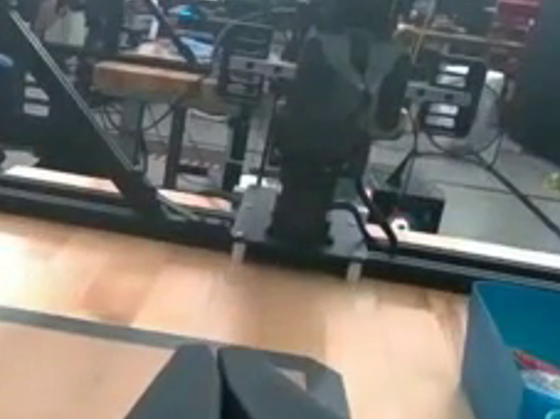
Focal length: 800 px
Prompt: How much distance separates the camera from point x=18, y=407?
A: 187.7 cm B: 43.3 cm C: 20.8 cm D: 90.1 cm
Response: B

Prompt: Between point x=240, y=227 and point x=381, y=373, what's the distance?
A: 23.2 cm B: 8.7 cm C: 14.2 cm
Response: A

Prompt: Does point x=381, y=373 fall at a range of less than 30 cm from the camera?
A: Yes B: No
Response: B

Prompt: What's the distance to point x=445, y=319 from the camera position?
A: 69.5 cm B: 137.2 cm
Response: A

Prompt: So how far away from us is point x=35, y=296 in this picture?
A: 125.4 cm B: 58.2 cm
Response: B

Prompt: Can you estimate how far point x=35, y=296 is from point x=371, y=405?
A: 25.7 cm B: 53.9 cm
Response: A

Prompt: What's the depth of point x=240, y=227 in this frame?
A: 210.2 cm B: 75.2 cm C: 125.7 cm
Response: B

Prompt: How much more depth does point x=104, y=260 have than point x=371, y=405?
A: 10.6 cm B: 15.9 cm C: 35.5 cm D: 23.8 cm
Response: B

